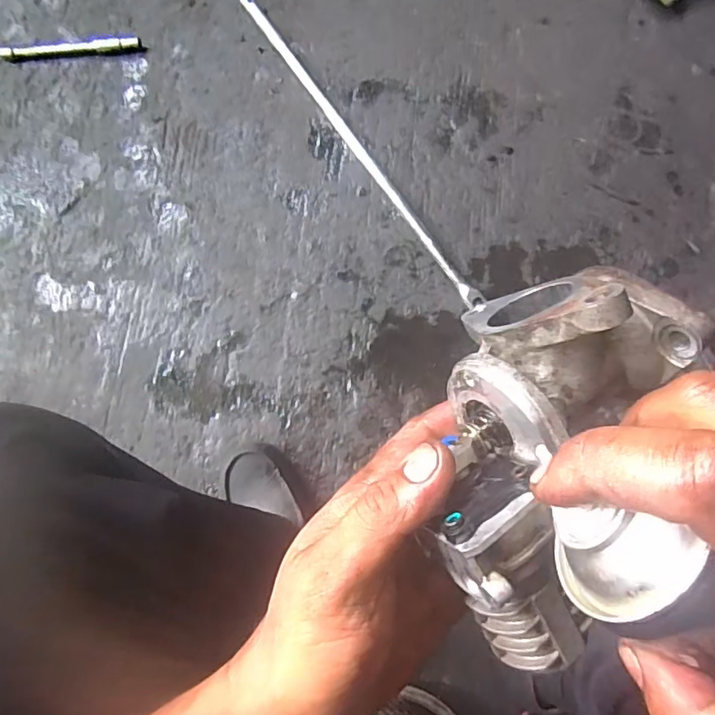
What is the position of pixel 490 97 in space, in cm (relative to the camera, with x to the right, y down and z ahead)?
(18.8, -36.6, 75.9)

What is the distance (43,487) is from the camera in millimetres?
275

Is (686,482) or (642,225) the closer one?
(686,482)

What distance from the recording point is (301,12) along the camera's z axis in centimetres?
78.9

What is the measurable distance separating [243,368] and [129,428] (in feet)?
0.560

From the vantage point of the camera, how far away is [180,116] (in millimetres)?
781

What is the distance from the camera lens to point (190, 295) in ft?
2.409

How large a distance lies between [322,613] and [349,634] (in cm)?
1.3

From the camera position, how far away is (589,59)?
29.92 inches

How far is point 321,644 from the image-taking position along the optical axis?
7.19 inches

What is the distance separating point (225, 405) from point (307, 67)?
49.3cm

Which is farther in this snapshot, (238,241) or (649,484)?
(238,241)

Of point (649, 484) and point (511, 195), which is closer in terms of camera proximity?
point (649, 484)

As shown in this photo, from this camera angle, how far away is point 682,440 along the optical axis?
0.118 m

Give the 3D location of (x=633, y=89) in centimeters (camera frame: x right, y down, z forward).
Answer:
(38.7, -37.4, 75.0)

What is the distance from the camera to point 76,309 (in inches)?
29.04

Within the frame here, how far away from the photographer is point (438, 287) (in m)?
0.719

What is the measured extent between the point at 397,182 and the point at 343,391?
0.302 m

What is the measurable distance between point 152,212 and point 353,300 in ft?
1.022

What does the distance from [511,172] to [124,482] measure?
25.66 inches

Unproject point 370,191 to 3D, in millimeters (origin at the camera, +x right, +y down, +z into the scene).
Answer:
(19, -229, 743)
